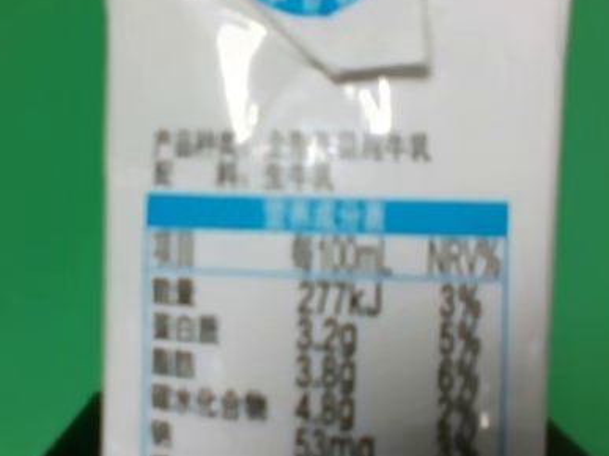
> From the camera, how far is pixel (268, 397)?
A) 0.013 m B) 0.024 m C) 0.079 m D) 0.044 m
C
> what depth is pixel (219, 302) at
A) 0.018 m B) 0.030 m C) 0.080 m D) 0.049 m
C
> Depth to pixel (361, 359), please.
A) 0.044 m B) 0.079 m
B
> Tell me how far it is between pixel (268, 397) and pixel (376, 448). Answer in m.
0.010 m
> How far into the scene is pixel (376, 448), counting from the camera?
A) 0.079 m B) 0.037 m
A
